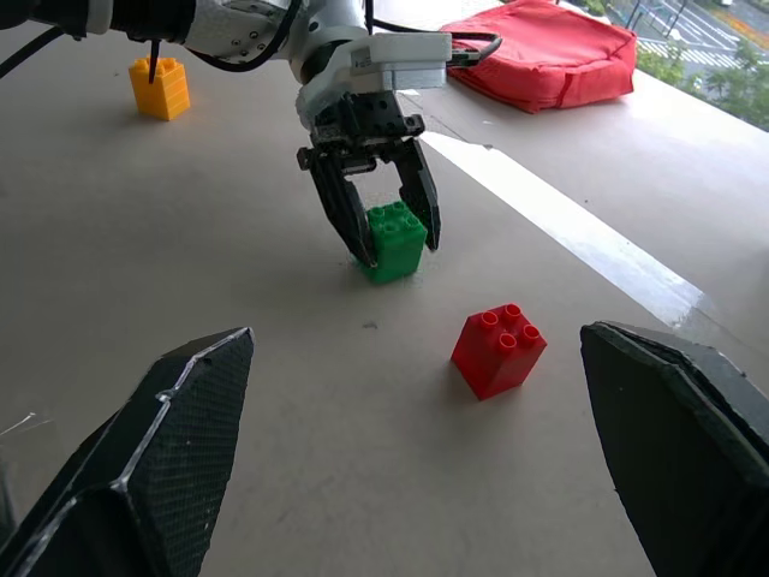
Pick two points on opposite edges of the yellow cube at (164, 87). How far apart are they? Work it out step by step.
Actual size ≈ 4.2 cm
Edges: (134, 92), (186, 84)
Size in pixels = √((186 − 134)² + (92 − 84)²) = 53 px
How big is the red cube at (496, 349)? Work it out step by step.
Actual size ≈ 4.6 cm
Edges: (462, 373), (532, 325)
Size in pixels = √((532 − 462)² + (373 − 325)²) = 85 px
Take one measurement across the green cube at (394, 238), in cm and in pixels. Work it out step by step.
Actual size ≈ 4.9 cm
Edges: (391, 280), (398, 202)
Size in pixels = √((398 − 391)² + (280 − 202)²) = 78 px
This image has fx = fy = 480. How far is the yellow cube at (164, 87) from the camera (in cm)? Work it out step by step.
Depth = focal length × actual size ÷ size in pixels = 480 × 4.2 ÷ 53 = 38.0 cm
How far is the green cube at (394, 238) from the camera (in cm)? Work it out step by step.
Depth = focal length × actual size ÷ size in pixels = 480 × 4.9 ÷ 78 = 30.2 cm
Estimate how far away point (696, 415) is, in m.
0.064
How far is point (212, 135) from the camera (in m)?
0.393
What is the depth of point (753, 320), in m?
0.323
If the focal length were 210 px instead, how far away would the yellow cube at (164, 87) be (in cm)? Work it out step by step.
Depth = focal length × actual size ÷ size in pixels = 210 × 4.2 ÷ 53 = 16.6 cm
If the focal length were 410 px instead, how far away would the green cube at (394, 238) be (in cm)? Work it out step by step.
Depth = focal length × actual size ÷ size in pixels = 410 × 4.9 ÷ 78 = 25.8 cm
